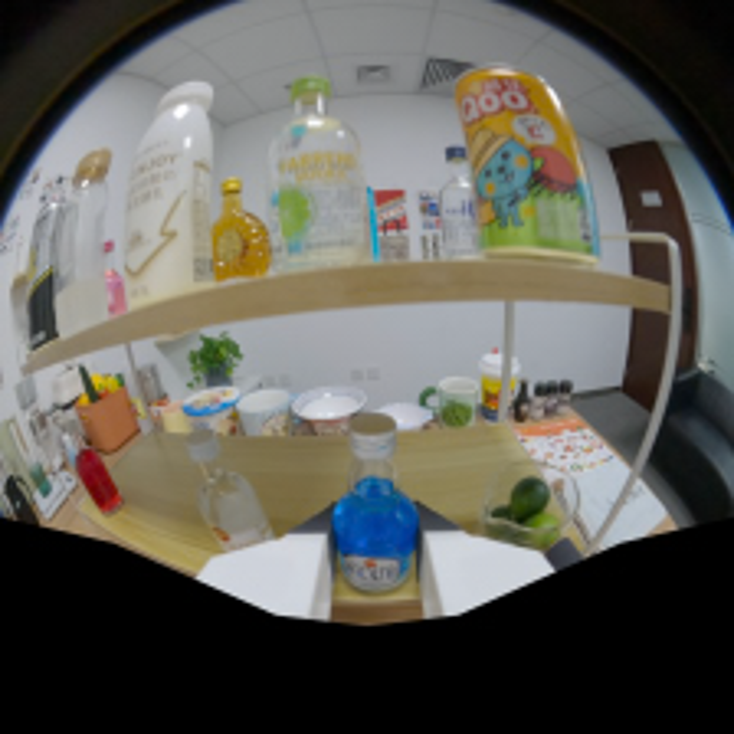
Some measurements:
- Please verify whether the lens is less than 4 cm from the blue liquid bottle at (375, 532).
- No
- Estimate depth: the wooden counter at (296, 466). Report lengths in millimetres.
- 260 mm
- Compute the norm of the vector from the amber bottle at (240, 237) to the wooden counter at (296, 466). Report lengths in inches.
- 8.3 in
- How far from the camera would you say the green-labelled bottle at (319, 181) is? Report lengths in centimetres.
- 7.9 cm
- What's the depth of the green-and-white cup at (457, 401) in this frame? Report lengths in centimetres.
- 54.7 cm
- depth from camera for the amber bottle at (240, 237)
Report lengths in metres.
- 0.184 m
